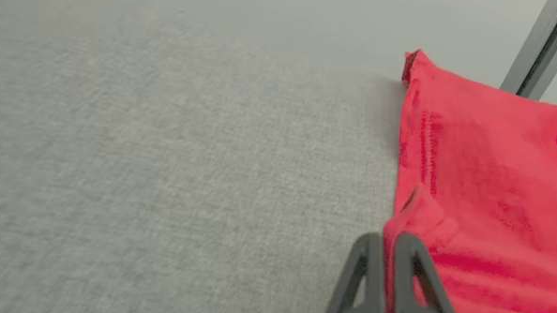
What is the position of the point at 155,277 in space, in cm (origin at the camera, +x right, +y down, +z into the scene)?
(-3.8, 3.9, 15.4)

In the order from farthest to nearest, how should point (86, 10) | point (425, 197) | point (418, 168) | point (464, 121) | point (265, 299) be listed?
1. point (86, 10)
2. point (464, 121)
3. point (418, 168)
4. point (425, 197)
5. point (265, 299)

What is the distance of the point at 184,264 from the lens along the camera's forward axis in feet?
0.523

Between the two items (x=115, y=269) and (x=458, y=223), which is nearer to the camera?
(x=115, y=269)

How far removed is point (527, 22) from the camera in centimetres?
59.8

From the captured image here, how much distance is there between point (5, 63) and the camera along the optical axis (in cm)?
24.5

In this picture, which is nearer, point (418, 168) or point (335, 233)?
point (335, 233)

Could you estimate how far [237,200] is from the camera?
0.189m

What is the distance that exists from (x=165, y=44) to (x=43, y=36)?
5.8cm

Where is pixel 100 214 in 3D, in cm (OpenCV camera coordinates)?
(-5.9, 2.0, 17.3)

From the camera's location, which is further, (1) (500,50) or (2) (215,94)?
(1) (500,50)

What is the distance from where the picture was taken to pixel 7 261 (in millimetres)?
153

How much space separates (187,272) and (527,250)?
0.138 metres

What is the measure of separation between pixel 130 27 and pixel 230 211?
6.58 inches

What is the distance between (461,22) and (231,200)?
0.553m

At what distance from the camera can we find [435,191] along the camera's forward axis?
0.210 metres

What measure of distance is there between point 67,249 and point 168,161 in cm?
5.5

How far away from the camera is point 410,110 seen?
262mm

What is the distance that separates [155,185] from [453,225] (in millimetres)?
120

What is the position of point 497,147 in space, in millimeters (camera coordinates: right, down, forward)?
(118, -6, 232)

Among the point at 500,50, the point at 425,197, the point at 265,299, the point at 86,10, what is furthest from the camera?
the point at 500,50

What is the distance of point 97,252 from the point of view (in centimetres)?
15.9

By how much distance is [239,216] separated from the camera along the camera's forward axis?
181mm
